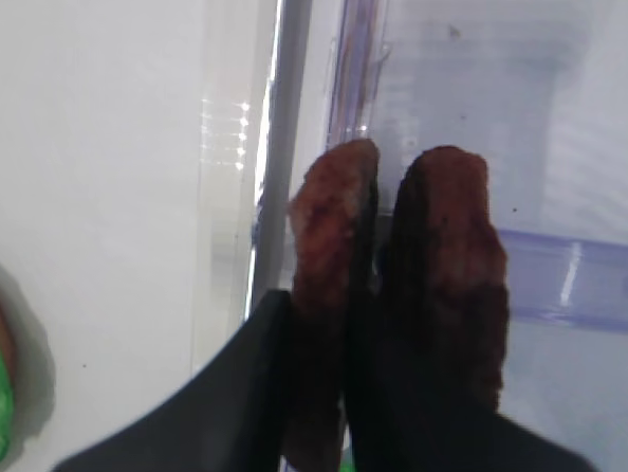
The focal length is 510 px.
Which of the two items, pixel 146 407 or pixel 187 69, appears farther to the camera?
pixel 146 407

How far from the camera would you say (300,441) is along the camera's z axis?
0.114 m

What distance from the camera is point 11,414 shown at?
19.1 centimetres

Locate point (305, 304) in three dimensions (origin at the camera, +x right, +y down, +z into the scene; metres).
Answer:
(-0.002, 0.014, 0.105)

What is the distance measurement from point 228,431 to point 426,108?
0.149 metres

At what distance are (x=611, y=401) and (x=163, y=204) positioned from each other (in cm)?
19.3

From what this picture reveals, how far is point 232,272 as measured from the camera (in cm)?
20.0

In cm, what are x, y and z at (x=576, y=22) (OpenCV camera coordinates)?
(9.1, -7.4, 17.8)

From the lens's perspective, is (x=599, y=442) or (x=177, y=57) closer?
(x=177, y=57)

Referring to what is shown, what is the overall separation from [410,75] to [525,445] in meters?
0.147

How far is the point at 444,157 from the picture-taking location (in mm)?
132

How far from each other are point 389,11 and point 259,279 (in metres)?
0.109

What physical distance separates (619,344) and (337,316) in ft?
0.505

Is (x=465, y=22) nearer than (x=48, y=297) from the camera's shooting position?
Yes

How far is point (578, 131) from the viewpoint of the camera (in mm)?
186

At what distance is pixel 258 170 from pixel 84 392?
11.4cm

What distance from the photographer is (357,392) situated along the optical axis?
98 millimetres

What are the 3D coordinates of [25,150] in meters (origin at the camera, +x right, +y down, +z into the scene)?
(-0.105, -0.031, 0.191)

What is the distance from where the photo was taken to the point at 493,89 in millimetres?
184

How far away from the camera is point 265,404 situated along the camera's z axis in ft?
0.250

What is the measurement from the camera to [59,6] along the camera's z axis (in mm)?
179
